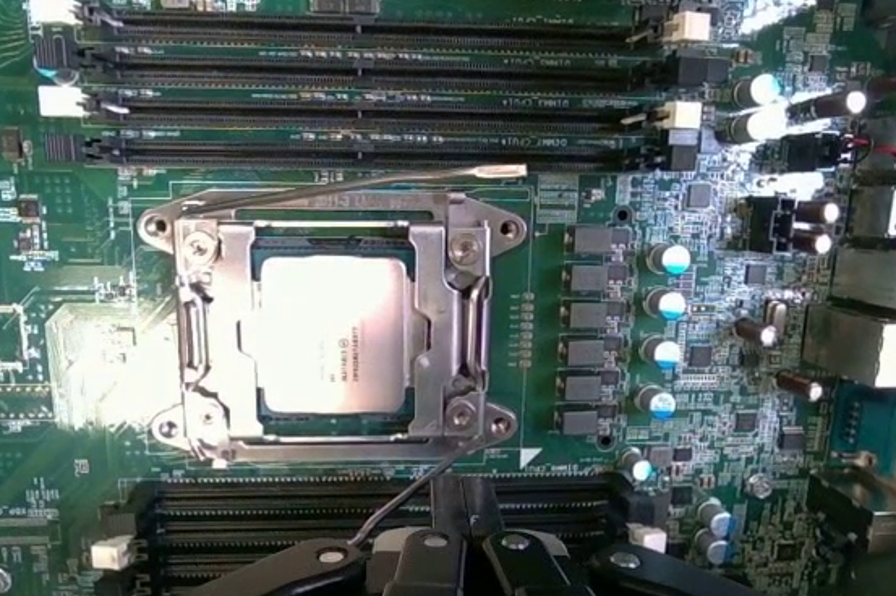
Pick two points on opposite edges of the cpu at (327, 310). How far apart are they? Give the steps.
Real span ≈ 4.2 cm
Edges: (327, 255), (327, 413)
Span in the image = 413 − 255 = 158 px
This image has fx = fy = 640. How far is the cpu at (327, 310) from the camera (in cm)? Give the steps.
Depth = focal length × real span / span in the image = 640 × 4.2 / 158 = 17.0 cm
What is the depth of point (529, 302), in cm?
17.7
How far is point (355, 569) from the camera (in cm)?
10.3
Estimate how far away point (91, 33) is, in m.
0.147
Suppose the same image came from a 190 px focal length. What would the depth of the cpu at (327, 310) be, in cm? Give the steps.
Depth = focal length × real span / span in the image = 190 × 4.2 / 158 = 5.1 cm
